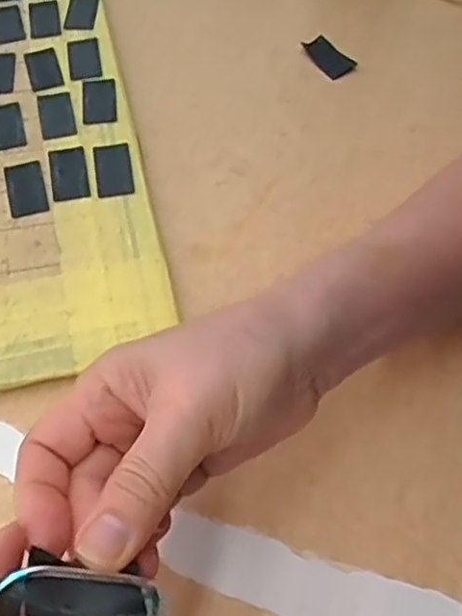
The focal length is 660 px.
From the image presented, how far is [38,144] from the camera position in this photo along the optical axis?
41.8cm

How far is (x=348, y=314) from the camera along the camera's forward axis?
0.943 ft

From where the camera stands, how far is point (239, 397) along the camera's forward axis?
250 millimetres

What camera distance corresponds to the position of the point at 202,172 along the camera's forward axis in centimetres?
42.4

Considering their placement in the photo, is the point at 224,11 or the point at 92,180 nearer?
the point at 92,180

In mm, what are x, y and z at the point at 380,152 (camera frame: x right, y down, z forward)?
(100, -105, 441)

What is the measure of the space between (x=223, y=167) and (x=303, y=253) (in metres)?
0.082

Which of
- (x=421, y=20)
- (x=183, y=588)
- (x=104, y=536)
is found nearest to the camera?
(x=104, y=536)

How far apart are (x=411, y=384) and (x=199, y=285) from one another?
4.96 inches

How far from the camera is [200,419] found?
24.4 cm

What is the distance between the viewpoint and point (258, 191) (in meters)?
0.420

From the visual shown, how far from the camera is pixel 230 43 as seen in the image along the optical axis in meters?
0.495

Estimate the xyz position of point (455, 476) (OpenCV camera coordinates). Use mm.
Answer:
(106, 79, 337)

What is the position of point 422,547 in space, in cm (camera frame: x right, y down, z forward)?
(8.4, 10.5, 31.9)

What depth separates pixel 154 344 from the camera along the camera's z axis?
26.8 cm

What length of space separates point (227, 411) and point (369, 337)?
8.5 cm

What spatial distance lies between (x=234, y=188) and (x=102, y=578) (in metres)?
0.257

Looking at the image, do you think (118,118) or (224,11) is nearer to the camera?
(118,118)

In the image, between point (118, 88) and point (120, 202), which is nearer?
point (120, 202)

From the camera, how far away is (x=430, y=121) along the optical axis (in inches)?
17.80

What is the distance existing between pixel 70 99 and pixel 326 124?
0.180 m

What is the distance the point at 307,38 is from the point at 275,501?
1.150 feet

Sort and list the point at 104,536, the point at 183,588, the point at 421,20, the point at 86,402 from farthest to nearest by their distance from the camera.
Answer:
the point at 421,20 → the point at 183,588 → the point at 86,402 → the point at 104,536
